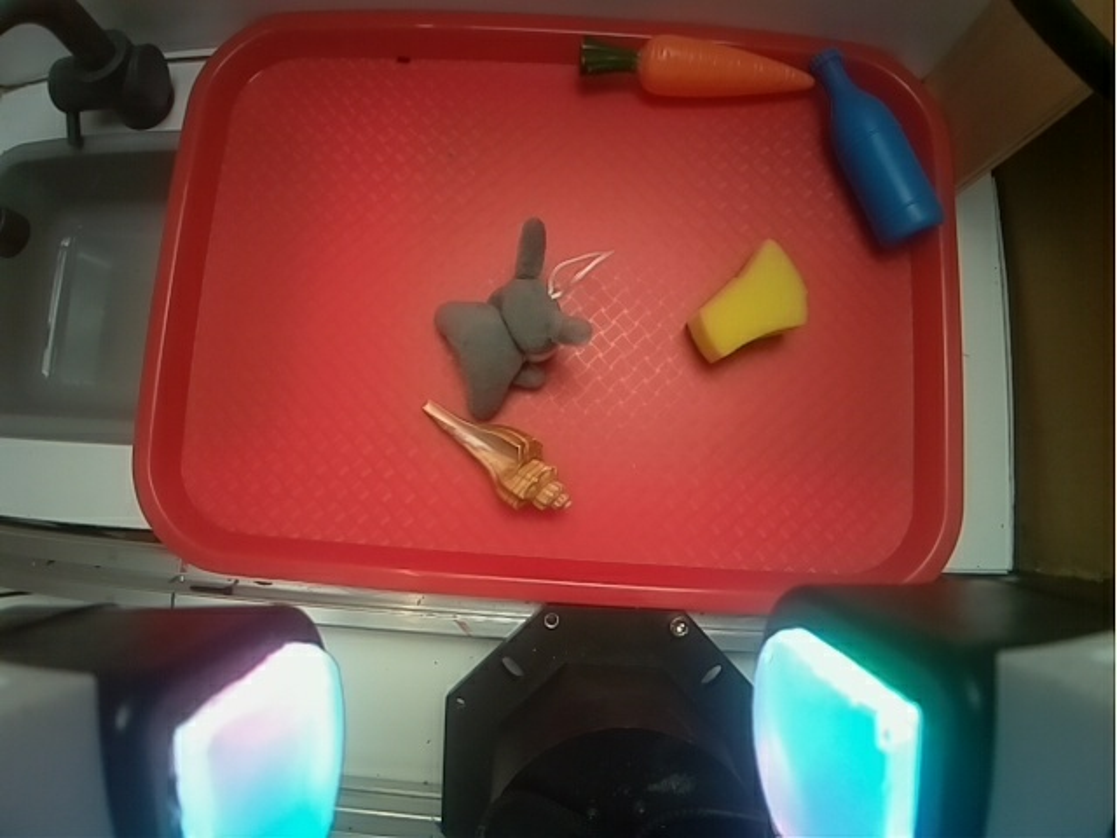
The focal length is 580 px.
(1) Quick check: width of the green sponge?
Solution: ~33 millimetres
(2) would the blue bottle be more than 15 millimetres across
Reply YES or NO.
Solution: YES
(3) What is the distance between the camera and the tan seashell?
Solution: ~268 millimetres
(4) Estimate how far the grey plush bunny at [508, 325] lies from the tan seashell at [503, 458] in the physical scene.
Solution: ~61 millimetres
